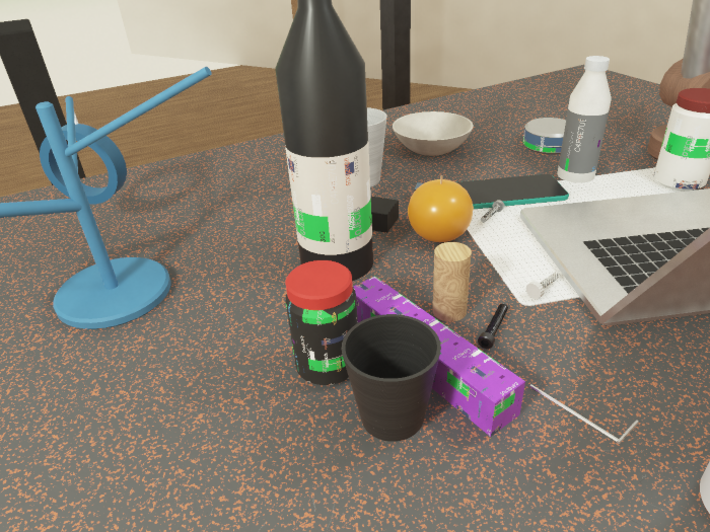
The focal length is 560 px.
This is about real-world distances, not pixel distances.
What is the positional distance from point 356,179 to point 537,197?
316mm

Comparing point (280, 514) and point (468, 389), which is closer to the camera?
point (280, 514)

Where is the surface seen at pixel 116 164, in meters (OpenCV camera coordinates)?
(-0.294, -0.125, 0.700)

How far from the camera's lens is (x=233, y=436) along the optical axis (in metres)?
0.47

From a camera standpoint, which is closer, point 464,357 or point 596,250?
point 464,357

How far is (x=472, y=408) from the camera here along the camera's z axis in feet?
1.51

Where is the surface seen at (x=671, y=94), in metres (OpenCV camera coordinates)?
(0.481, -0.260, 0.840)

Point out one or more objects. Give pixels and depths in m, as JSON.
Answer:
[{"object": "bolt", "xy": [492, 327], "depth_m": 0.548}, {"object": "bottle", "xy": [326, 132], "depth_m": 0.544}, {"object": "jar", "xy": [692, 138], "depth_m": 0.740}]

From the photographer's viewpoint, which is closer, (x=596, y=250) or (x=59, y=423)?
(x=59, y=423)

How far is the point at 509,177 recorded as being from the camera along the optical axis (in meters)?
0.83

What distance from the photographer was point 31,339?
59.2cm

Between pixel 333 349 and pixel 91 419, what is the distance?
0.729ft

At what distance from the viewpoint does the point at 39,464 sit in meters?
0.46

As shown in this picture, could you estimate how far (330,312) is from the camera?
1.521ft

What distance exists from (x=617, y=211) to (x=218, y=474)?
58.2 cm

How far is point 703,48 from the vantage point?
0.78 m

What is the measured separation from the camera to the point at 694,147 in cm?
74.4

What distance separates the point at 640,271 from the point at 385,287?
11.35 inches
